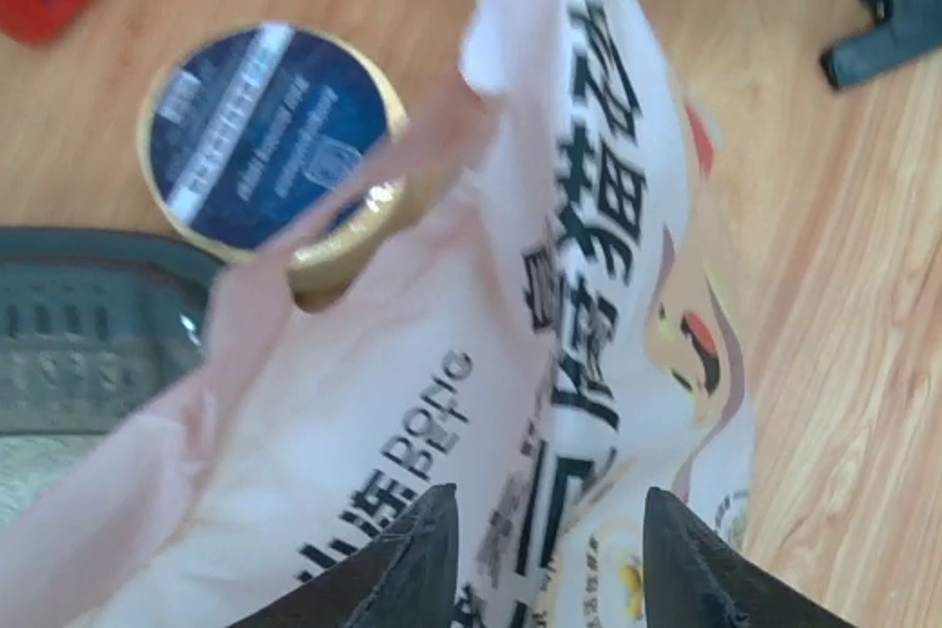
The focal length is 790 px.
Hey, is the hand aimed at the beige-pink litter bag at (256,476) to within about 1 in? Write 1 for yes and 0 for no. 0
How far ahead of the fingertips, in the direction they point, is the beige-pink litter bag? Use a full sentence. The axial distance from the jaws to the beige-pink litter bag is 0.6 in.
